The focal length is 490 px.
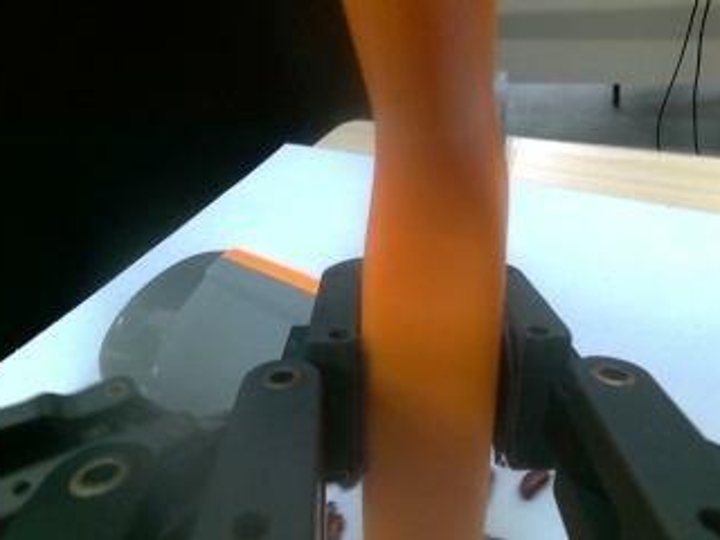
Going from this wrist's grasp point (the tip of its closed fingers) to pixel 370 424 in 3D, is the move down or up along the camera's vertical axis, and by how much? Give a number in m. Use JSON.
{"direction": "down", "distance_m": 0.020}

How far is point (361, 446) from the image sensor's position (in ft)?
0.272

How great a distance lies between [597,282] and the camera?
0.299 metres

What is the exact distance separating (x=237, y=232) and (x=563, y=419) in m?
0.414

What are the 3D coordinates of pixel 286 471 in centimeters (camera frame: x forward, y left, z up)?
(5.3, 0.8, -2.2)

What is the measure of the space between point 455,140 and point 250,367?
279 millimetres

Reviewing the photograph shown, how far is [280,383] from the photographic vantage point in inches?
2.77

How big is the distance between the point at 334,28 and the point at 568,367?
111.5 cm

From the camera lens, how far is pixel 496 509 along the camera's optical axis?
0.723 ft

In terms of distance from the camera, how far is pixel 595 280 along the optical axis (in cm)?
30.1

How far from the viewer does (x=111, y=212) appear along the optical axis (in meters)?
0.752

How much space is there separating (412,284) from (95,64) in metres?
0.780

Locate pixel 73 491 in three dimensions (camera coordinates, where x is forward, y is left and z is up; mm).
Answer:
(55, 32, -25)

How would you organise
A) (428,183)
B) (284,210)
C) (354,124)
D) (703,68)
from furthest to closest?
1. (703,68)
2. (354,124)
3. (284,210)
4. (428,183)

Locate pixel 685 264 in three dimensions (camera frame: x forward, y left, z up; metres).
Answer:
(0.291, -0.198, 0.003)

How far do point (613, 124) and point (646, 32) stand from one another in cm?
45.4

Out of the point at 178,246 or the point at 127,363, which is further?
the point at 178,246

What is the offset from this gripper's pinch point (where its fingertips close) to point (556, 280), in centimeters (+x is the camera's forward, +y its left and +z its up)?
(19.8, -11.5, 0.0)

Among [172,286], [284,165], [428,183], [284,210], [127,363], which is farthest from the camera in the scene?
[284,165]

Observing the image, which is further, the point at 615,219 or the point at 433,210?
the point at 615,219

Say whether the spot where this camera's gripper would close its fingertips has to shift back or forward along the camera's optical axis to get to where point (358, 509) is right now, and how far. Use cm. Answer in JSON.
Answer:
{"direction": "forward", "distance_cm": 12.5}

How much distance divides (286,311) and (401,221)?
0.282 meters

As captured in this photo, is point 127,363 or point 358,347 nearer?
point 358,347

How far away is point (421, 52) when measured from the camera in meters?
0.065

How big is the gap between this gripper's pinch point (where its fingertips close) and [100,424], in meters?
0.085

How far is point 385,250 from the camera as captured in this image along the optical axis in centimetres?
7.9

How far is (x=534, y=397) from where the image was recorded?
0.076 metres
